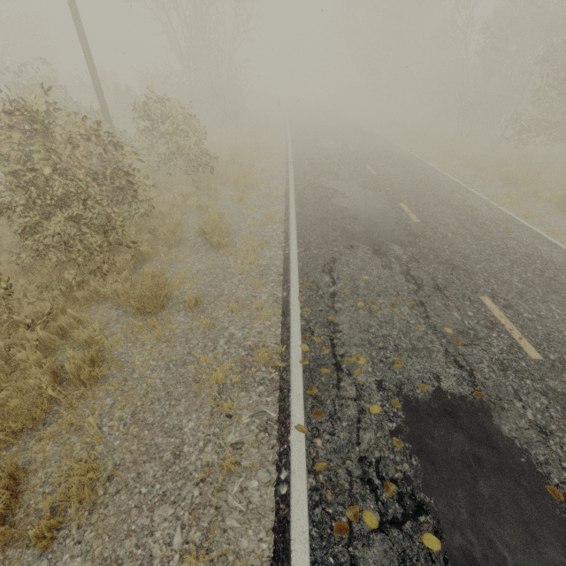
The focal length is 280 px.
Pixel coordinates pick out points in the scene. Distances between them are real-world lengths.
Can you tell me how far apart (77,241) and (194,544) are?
531 centimetres

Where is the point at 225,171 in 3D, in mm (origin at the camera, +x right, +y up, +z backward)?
(-2303, 4447, -11250)

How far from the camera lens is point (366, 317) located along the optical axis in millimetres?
4961

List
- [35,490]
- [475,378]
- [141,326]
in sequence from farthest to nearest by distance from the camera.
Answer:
[141,326] → [475,378] → [35,490]

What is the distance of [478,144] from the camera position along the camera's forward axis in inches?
803

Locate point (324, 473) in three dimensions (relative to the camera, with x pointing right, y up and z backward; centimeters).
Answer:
(44, -205, -304)

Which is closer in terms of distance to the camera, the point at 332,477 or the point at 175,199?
the point at 332,477

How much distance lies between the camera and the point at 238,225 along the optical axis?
328 inches

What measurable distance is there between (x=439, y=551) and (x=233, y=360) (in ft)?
10.1

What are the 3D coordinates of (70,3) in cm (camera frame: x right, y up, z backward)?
(-715, 938, -952)

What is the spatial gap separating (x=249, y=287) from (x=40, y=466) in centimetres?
394

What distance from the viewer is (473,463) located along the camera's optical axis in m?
3.09

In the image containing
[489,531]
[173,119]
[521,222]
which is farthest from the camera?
[173,119]

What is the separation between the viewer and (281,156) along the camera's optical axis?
1559cm

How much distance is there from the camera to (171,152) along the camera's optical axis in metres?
10.3

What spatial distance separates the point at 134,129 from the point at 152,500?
22.5m

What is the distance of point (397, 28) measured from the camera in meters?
27.3

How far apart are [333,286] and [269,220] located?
3559 millimetres

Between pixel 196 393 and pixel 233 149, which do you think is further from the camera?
pixel 233 149

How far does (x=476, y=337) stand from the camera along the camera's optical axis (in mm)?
4598

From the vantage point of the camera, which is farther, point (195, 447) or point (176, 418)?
point (176, 418)

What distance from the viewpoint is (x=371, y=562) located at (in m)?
2.48

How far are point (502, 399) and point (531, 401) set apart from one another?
1.19 ft
